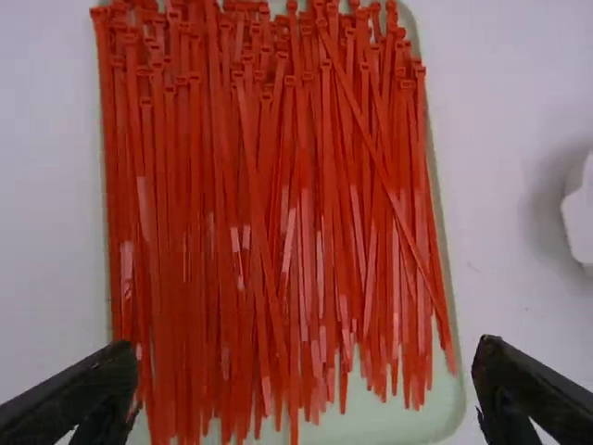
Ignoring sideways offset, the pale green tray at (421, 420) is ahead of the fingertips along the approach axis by 5 inches.
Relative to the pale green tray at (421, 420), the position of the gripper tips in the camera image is higher.
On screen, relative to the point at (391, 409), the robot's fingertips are higher.
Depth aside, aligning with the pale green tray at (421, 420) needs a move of 4 inches to the right and 8 inches down.
